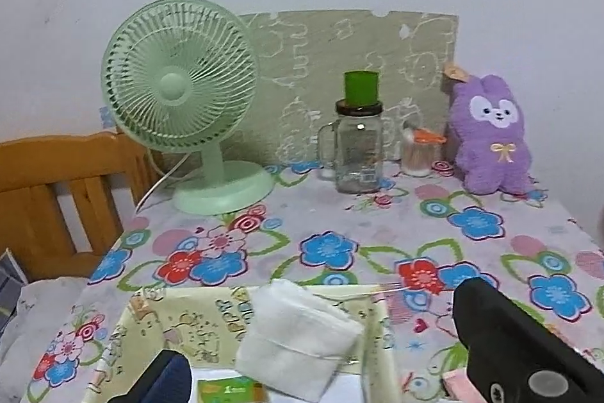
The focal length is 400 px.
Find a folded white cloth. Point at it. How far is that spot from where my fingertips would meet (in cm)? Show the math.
Where the fingertips would meet: at (350, 344), depth ≈ 13.1 cm
Folded white cloth: at (297, 348), depth ≈ 26.8 cm
Ahead = object depth - fingertip depth = 26.8 - 13.1 = 13.7 cm
Right of the fingertips ≈ -3.8 cm
Down from the fingertips ≈ 4.0 cm
Distance = sqrt(ahead^2 + right^2 + down^2) = sqrt(13.7^2 + (-3.8)^2 + 4.0^2) = 14.8 cm
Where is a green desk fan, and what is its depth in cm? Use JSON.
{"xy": [182, 95], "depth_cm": 43.2}
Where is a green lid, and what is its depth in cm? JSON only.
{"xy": [360, 89], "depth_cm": 54.7}
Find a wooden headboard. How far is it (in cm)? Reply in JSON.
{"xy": [28, 191], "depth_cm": 67.2}
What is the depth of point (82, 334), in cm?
35.9
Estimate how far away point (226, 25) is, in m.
0.41
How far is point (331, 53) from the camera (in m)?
0.63
